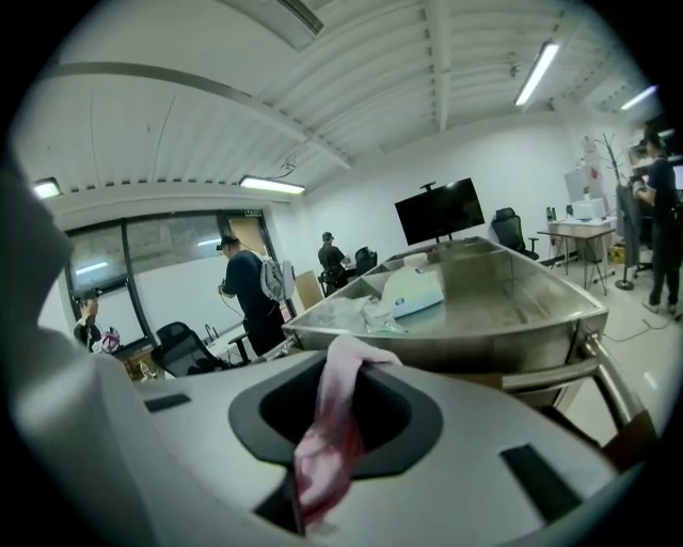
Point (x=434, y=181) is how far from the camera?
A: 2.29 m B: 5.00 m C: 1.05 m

A

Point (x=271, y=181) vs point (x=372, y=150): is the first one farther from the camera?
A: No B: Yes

A

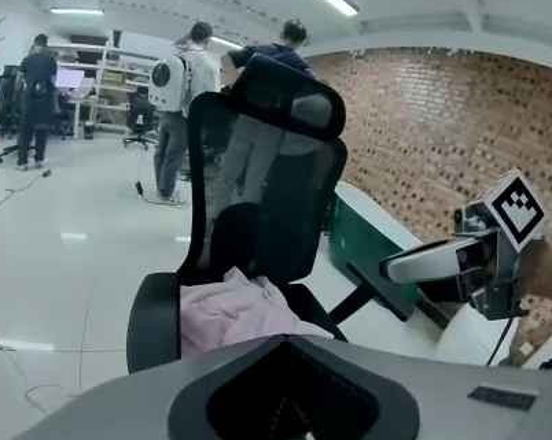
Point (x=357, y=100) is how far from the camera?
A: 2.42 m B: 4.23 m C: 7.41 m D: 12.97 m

A

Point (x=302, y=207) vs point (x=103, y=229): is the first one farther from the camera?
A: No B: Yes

A

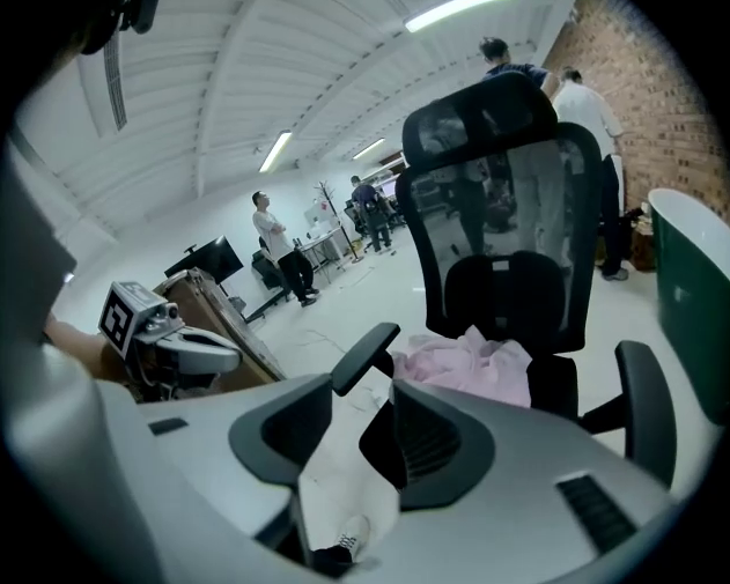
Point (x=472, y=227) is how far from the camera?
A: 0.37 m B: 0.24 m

A

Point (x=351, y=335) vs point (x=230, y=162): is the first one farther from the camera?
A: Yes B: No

B

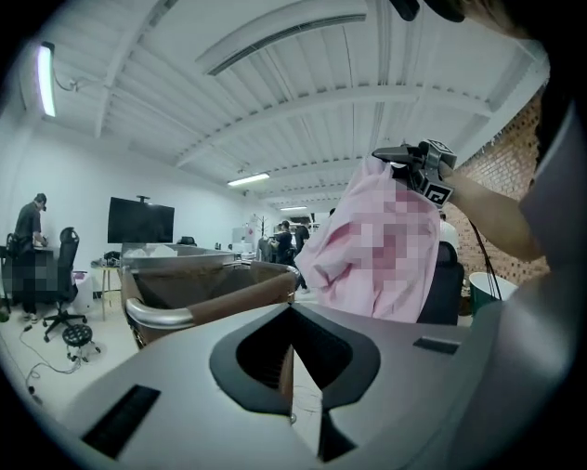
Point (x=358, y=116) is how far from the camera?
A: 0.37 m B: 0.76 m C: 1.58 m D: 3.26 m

C

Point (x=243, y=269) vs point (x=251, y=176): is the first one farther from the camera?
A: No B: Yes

A

